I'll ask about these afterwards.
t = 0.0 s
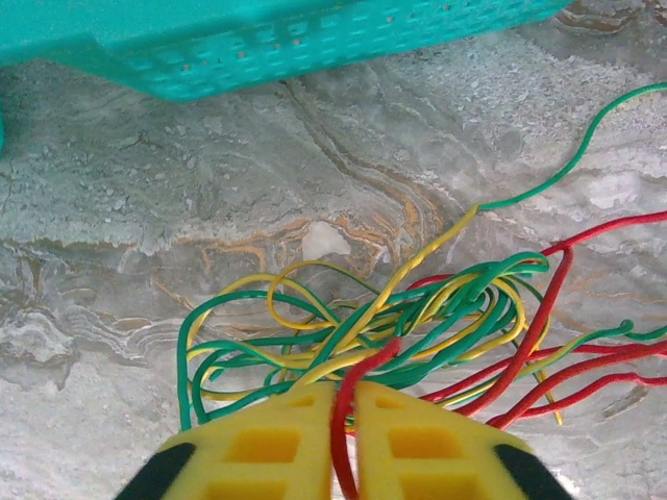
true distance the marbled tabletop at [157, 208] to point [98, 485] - 4.9in
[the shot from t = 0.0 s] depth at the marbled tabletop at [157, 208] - 7.4in
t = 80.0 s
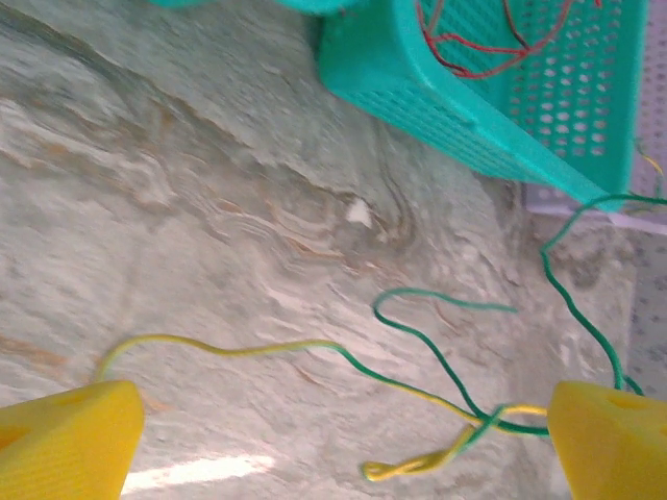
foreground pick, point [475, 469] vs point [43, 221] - point [43, 221]
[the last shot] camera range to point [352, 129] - 10.8in
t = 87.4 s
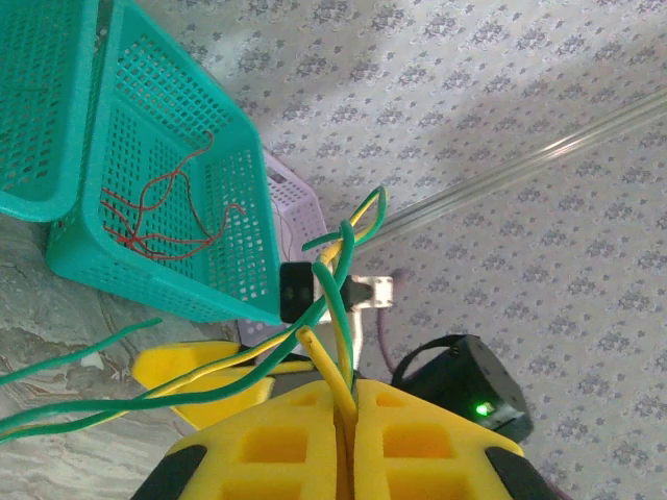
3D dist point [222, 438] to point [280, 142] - 28.2in
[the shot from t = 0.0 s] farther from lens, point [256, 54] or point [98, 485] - point [98, 485]
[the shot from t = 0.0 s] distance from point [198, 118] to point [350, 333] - 5.0in
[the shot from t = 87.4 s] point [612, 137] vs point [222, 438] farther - point [612, 137]
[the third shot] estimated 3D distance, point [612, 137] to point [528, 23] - 15.5in
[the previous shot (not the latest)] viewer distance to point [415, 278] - 12.5in
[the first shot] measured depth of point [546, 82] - 7.4in
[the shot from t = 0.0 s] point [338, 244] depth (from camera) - 7.3in
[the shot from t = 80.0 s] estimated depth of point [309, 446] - 10.2in
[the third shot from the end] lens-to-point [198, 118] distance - 7.5in
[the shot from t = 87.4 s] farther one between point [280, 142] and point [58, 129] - point [280, 142]
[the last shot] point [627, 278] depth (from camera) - 30.2in
